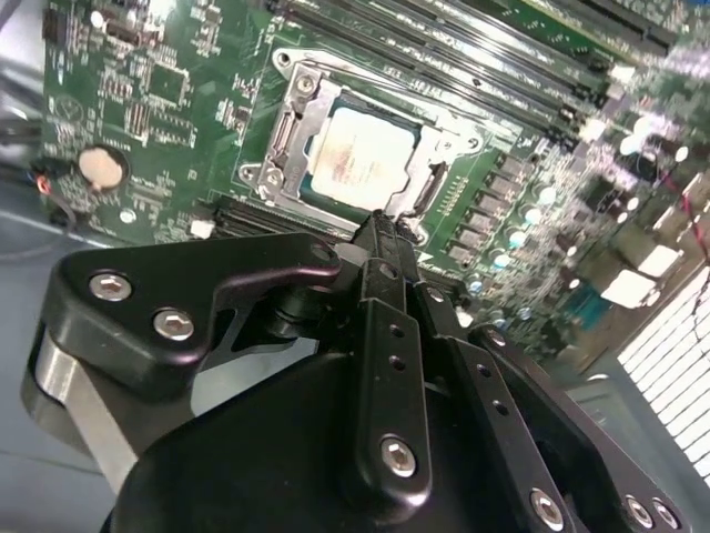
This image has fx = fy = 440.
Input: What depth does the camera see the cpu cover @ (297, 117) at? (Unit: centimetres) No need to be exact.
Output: 20 cm.
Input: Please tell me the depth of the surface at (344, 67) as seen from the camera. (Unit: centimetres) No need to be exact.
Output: 19 cm.
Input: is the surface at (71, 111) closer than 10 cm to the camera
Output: No.
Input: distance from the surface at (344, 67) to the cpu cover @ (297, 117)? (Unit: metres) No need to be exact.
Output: 0.03 m.
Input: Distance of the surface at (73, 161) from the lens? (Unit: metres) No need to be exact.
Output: 0.21 m.
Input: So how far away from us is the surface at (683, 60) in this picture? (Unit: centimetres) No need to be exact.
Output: 19 cm.
